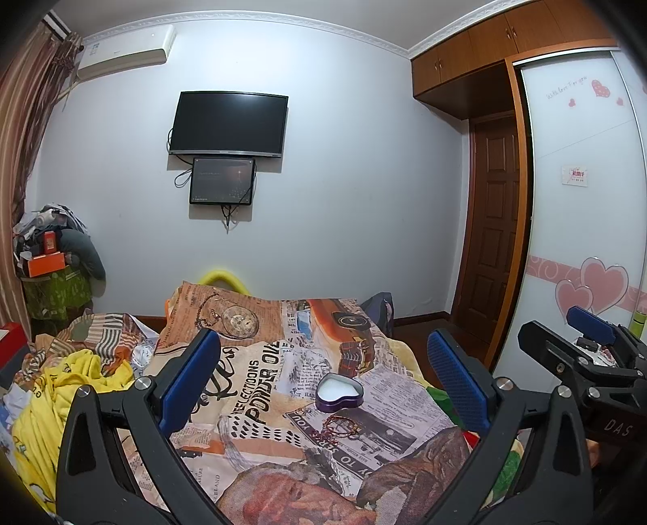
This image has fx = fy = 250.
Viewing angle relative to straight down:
82 degrees
